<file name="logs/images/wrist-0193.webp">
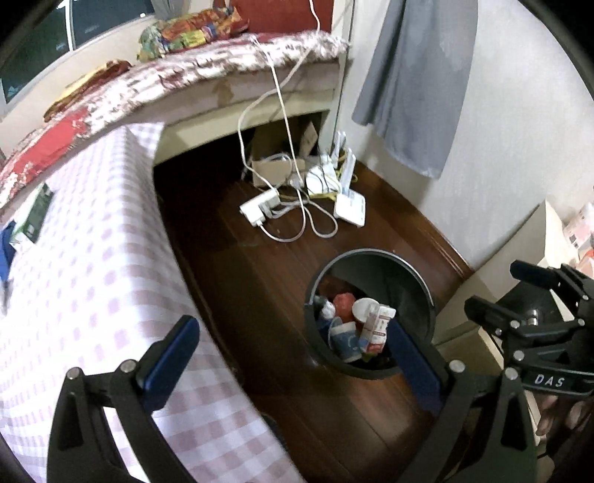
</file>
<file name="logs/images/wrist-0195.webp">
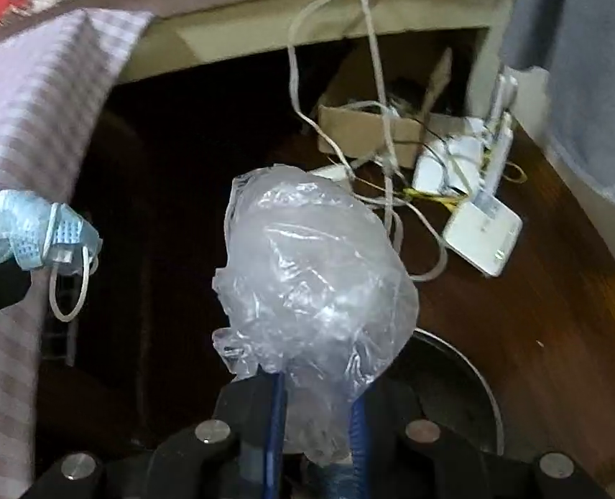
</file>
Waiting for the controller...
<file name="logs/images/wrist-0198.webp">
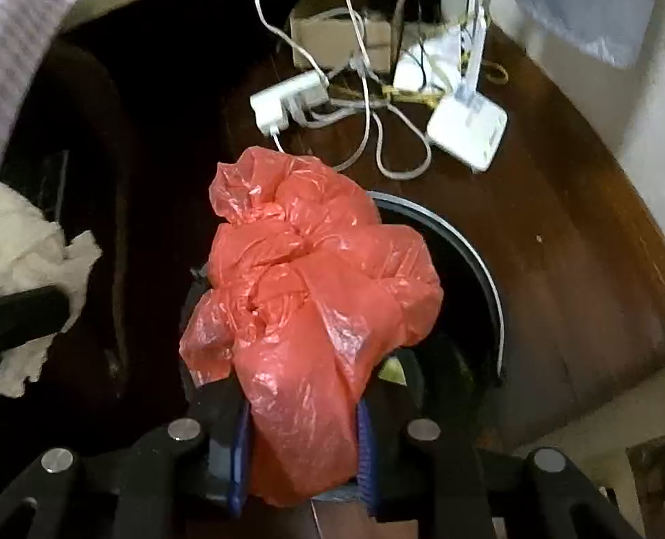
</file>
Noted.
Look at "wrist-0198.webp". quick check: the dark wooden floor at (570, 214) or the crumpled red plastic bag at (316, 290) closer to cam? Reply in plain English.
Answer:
Depth-wise, of the dark wooden floor at (570, 214) and the crumpled red plastic bag at (316, 290), the nearer is the crumpled red plastic bag.
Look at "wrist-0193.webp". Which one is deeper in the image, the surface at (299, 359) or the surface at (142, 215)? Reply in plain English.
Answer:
Between the surface at (299, 359) and the surface at (142, 215), the one that lies farther from the camera is the surface at (299, 359).
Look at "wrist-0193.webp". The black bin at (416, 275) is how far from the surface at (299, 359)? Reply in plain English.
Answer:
The Euclidean distance from the surface at (299, 359) to the black bin at (416, 275) measures 34.4 cm.
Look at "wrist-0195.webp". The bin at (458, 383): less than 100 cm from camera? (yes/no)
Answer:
yes
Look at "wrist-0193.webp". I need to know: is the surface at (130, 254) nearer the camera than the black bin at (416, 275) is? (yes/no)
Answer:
yes
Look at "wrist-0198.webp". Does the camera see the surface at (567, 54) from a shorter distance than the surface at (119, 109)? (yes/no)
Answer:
yes
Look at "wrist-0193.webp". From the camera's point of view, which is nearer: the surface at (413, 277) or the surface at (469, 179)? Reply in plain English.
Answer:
Of the surface at (413, 277) and the surface at (469, 179), the shallower in depth is the surface at (413, 277).
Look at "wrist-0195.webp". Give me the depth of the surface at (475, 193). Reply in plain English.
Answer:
The surface at (475, 193) has a depth from the camera of 73.8 cm.
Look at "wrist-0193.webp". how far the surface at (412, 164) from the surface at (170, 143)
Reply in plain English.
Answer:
The surface at (412, 164) and the surface at (170, 143) are 62.7 cm apart.
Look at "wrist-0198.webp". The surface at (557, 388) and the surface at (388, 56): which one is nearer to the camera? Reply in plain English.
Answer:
Looking at the surface at (557, 388) and the surface at (388, 56), the camera sits closer to the surface at (557, 388).
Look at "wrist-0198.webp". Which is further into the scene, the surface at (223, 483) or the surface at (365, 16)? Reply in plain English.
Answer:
Out of the surface at (223, 483) and the surface at (365, 16), the one further from the camera is the surface at (365, 16).
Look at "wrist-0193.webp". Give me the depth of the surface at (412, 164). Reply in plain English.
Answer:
The range from the camera to the surface at (412, 164) is 45.4 cm.
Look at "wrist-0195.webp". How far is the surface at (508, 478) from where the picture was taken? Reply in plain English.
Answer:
Relative to the camera, the surface at (508, 478) sits at a depth of 6.5 cm.
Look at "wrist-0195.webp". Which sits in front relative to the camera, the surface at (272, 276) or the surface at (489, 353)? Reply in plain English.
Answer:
Of the surface at (272, 276) and the surface at (489, 353), the lower depth value goes to the surface at (272, 276).
